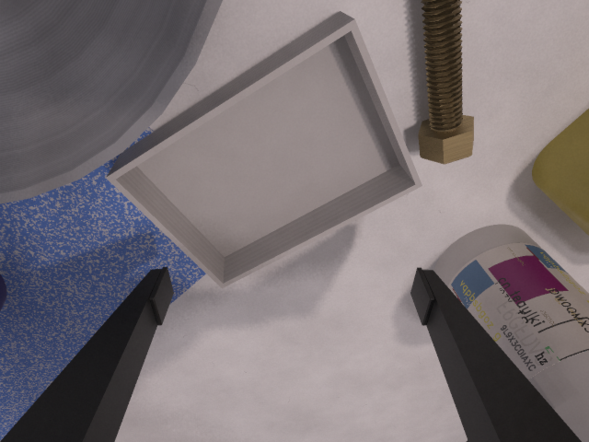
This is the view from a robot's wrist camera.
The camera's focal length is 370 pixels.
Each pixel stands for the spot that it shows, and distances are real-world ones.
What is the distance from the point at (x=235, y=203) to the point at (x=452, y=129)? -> Approx. 8.9 centimeters.
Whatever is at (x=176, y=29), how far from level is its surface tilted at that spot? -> Approx. 58°.
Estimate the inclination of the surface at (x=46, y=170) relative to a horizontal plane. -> Approx. 60°.
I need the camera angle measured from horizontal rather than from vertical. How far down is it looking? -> Approx. 54°.
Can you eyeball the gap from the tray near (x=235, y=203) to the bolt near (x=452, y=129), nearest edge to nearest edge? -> Approx. 0.5 centimeters.
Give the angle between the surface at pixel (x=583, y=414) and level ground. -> Approx. 60°.
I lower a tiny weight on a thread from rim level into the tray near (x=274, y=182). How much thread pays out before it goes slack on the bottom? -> Approx. 1.7 centimeters.
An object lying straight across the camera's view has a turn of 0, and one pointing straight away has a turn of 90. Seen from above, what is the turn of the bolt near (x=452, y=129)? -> Approx. 74°.
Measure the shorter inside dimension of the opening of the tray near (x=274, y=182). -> Approx. 6.1 centimeters.
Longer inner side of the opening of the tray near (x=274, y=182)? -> Approx. 8.9 centimeters.
